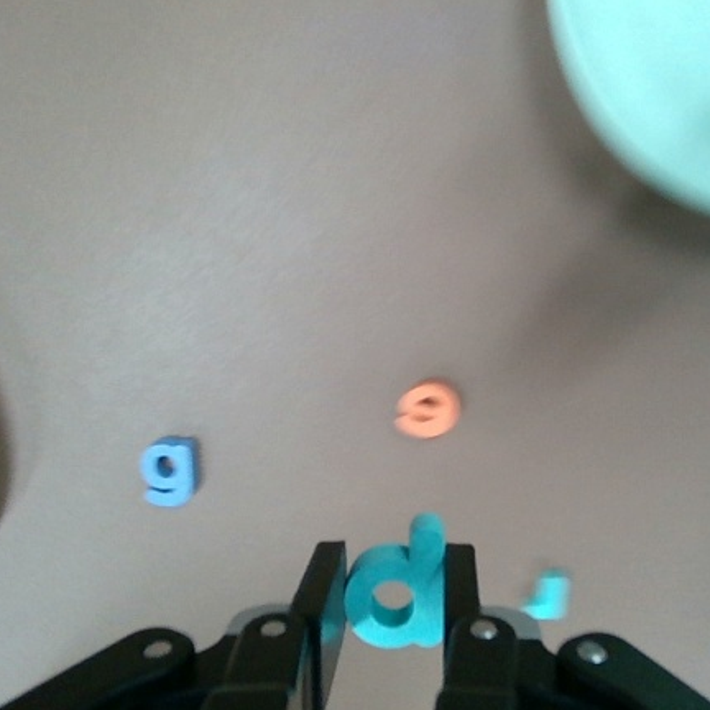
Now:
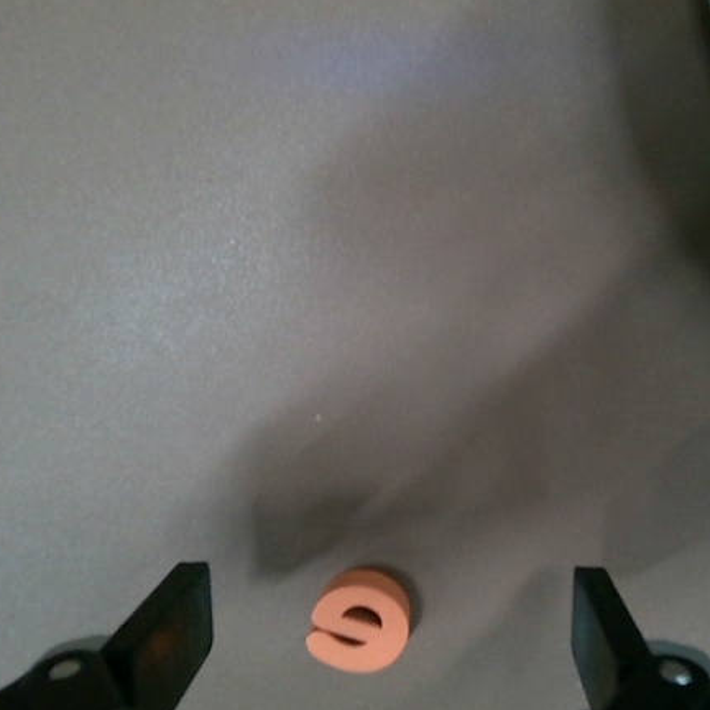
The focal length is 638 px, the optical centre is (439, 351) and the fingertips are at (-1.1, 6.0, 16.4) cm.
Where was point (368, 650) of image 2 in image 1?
[434, 422]
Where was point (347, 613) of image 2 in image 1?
[419, 403]
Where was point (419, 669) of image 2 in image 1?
[465, 434]
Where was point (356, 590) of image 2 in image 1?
[425, 390]
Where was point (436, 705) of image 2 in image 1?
[476, 456]
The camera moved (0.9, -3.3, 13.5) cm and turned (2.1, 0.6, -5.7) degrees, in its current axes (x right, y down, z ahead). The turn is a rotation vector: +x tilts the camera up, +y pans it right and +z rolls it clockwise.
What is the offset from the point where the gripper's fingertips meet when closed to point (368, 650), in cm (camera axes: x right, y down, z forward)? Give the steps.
In image 1: (434, 422)
Lens distortion: small
With the camera's turn undone = (434, 422) rotated by (-2.1, -0.6, 5.7) degrees = (419, 445)
Shift in y = 445 - 650 = -205 px
Pixels from centre = 445 - 351 = 94 px
Depth = (focal length * move down - pixels from centre * move ahead) / shift = (638 * (-3.3) - 94 * 13.5) / (-205) = (-2105.4 - 1269) / (-205) = -3374.4 / (-205) = 16.5 cm
Right of the camera = (x - centre x) * depth / focal length = (368 - 439) * 16.5 / 638 = -1.8 cm
Down from the camera = (y - centre y) * depth / focal length = (650 - 351) * 16.5 / 638 = 7.7 cm
Offset = (right, down, depth) - fingertips = (-1.8, 7.7, 16.5) - (-1.1, 6.0, 16.4) = (-0.7, 1.7, 0.1) cm
If I closed now, would that point be between the fingertips? no
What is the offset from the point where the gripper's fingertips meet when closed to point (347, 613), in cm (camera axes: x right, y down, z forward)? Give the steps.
In image 1: (419, 403)
Lens distortion: small
With the camera's turn undone = (419, 403) rotated by (-2.1, -0.6, 5.7) degrees = (406, 424)
Shift in y = 424 - 613 = -189 px
Pixels from centre = 424 - 351 = 73 px
Depth = (focal length * move down - pixels from centre * move ahead) / shift = (638 * (-3.3) - 73 * 13.5) / (-189) = (-2105.4 - 985.5) / (-189) = -3090.9 / (-189) = 16.4 cm
Right of the camera = (x - centre x) * depth / focal length = (347 - 439) * 16.4 / 638 = -2.4 cm
Down from the camera = (y - centre y) * depth / focal length = (613 - 351) * 16.4 / 638 = 6.7 cm
Offset = (right, down, depth) - fingertips = (-2.4, 6.7, 16.4) - (-1.1, 6.0, 16.4) = (-1.3, 0.7, 0.0) cm
If I closed now, would that point be between the fingertips? yes
